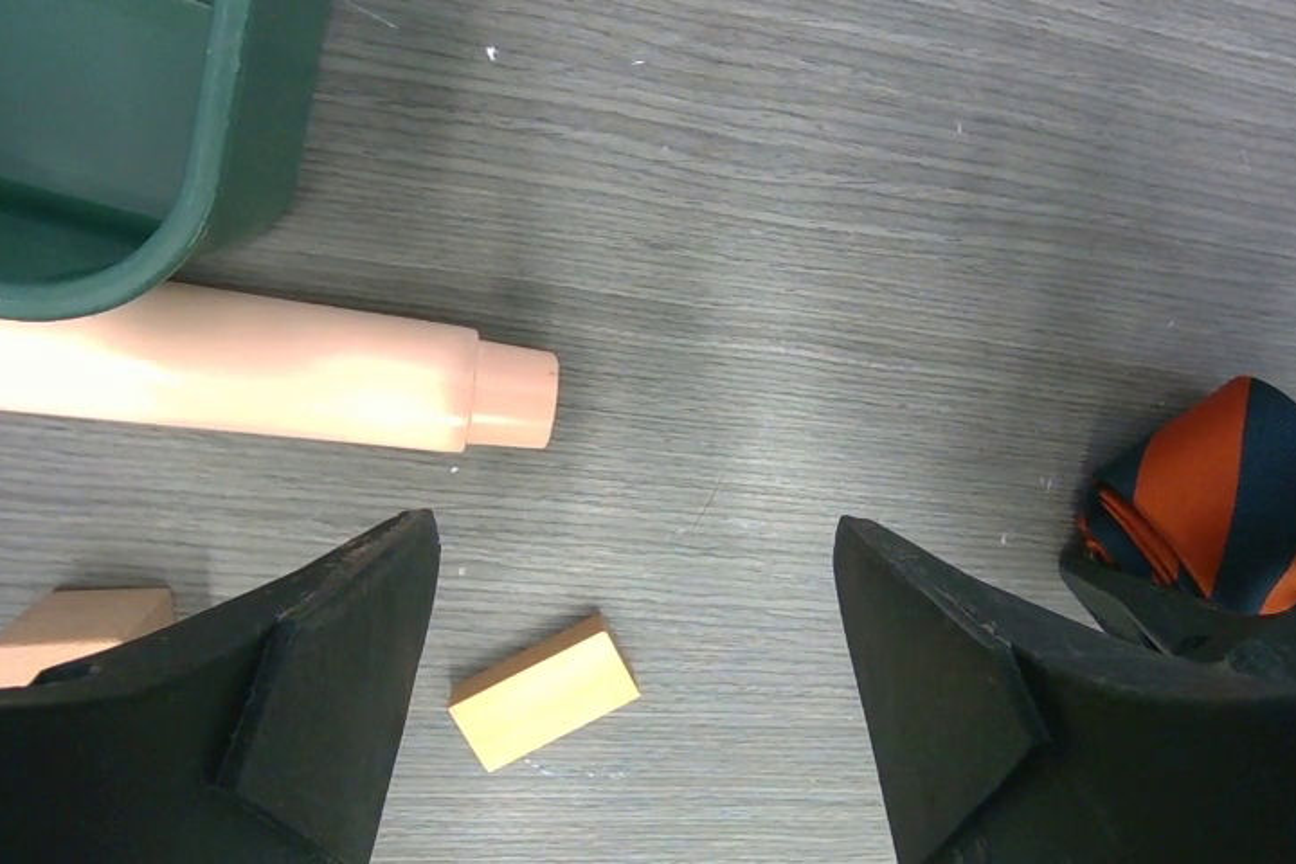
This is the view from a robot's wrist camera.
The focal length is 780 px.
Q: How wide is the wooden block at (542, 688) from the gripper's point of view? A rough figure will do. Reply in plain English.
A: 3 centimetres, roughly.
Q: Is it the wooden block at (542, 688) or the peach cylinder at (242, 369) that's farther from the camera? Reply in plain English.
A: My answer is the wooden block.
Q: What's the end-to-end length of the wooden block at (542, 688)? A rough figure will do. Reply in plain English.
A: 5 centimetres end to end.
